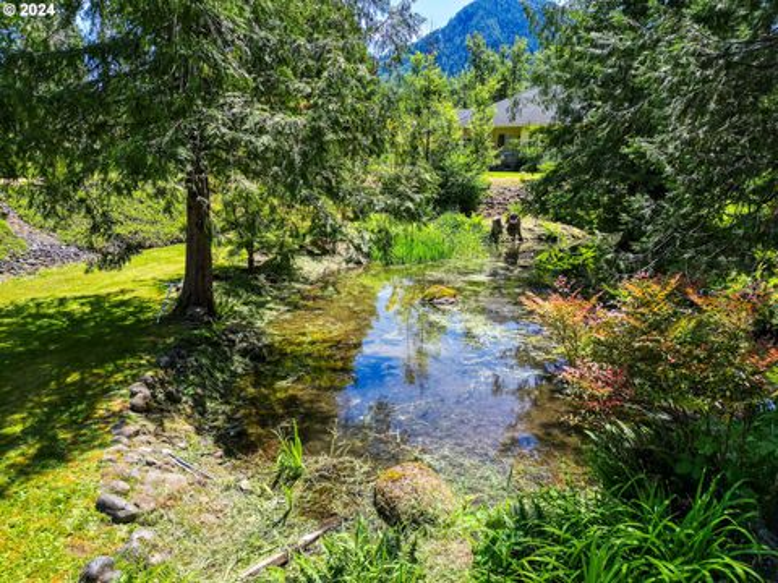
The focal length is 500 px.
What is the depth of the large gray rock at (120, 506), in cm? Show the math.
Endpoints: (97, 497), (136, 519)
True size ≈ 37.0 cm
Size in the image = √((136 − 97)² + (519 − 497)²) = 45 px
Depth = focal length × true size ÷ size in the image = 500 × 37.0 ÷ 45 = 411.1 cm
